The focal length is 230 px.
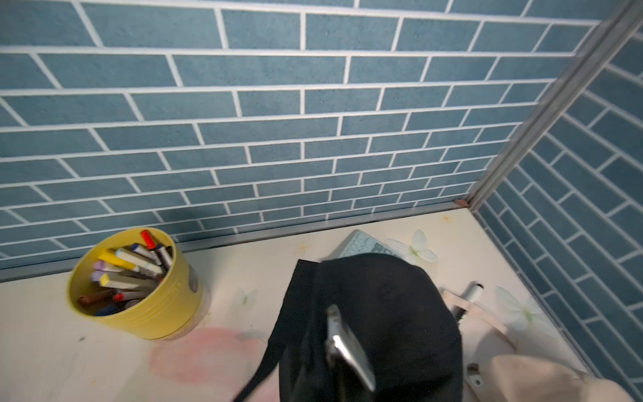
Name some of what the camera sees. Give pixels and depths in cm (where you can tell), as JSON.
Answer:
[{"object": "silver metal buckle", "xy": [348, 348], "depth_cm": 8.1}, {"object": "cap", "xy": [383, 295]}]

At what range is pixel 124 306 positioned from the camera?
30.6cm

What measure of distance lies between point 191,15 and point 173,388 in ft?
1.552

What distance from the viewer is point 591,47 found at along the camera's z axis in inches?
13.97

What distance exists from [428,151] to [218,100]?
409mm

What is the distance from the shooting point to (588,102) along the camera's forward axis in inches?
16.33

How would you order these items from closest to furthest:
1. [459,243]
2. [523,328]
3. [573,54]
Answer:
1. [573,54]
2. [523,328]
3. [459,243]

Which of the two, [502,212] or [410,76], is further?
[502,212]

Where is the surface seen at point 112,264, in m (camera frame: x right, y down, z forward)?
(-0.294, 0.072, 0.312)

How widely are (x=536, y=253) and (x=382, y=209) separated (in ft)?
1.216

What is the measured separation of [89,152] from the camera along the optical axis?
0.321 m

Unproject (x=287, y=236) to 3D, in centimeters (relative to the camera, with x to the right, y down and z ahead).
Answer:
(-8.6, 6.1, 52.7)

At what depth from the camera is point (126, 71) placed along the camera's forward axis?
0.266 m

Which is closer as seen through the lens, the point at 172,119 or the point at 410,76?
the point at 172,119

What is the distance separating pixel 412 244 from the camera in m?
0.549

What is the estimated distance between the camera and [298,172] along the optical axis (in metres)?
0.444

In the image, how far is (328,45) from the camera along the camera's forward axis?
29.9cm

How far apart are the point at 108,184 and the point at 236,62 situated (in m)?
0.285
